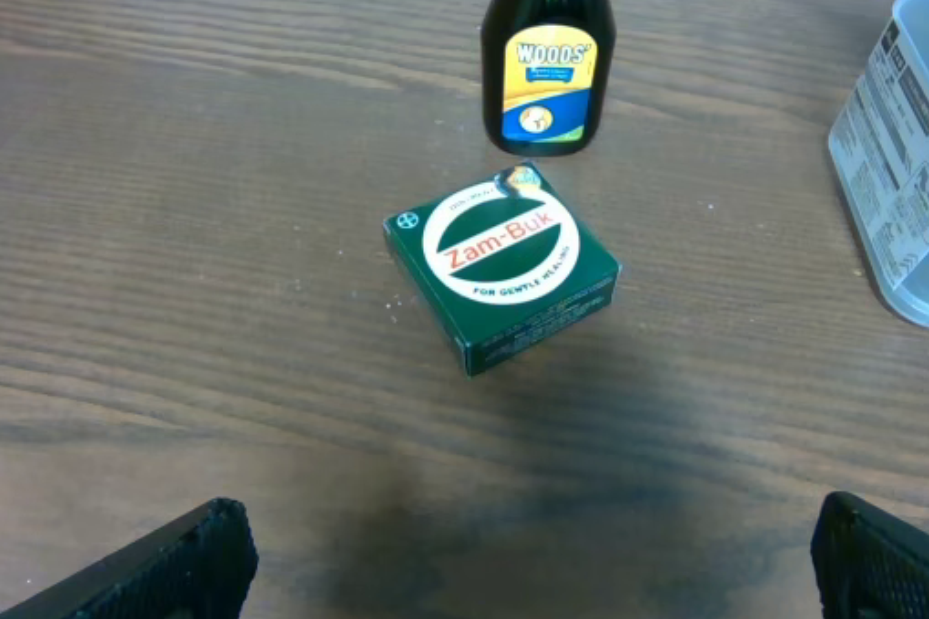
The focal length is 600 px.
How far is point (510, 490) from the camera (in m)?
0.19
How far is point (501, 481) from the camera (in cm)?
19.5
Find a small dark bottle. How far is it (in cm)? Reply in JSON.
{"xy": [548, 26], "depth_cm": 21.9}
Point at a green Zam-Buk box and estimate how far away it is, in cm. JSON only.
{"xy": [508, 263], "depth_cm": 21.0}
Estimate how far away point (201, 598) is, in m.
0.08
